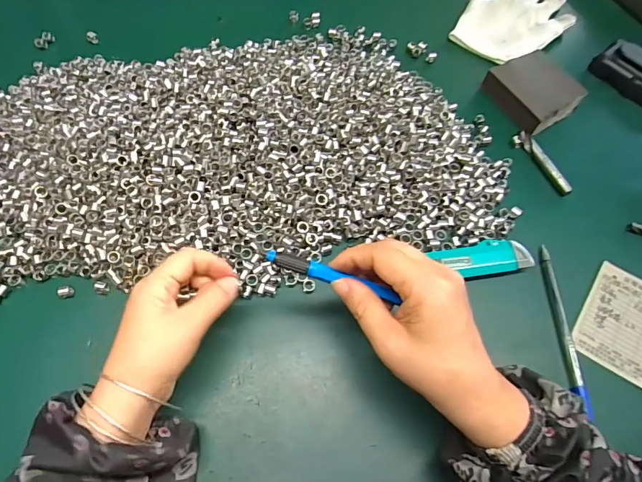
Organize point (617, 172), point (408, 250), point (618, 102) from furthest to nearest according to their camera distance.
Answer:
1. point (618, 102)
2. point (617, 172)
3. point (408, 250)

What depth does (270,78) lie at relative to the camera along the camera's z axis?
41.8 centimetres

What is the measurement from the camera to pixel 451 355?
0.222m

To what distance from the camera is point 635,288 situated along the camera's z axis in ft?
1.184

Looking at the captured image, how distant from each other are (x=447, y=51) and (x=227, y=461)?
482 millimetres

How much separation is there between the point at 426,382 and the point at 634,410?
22.9 cm

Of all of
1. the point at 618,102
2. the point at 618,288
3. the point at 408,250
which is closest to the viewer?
the point at 408,250

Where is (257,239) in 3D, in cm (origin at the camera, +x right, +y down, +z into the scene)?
(-5.7, -0.2, 35.7)

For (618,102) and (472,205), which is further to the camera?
(618,102)

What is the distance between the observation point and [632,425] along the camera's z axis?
33.9 cm

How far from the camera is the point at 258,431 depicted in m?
0.299

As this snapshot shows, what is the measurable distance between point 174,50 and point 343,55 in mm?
196

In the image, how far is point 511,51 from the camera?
469mm

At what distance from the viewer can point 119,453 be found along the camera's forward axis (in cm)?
22.2

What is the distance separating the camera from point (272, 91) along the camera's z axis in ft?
1.330

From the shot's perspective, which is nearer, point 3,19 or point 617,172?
point 617,172

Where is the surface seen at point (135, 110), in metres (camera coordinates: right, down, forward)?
(-0.188, -0.132, 0.400)

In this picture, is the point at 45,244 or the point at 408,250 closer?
the point at 408,250

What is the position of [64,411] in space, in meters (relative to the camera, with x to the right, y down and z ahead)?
(-0.150, 0.099, 0.229)

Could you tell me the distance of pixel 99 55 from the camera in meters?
0.447

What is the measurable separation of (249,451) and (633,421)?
30.8 cm

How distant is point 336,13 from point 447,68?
162 millimetres

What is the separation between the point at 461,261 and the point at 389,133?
0.143m
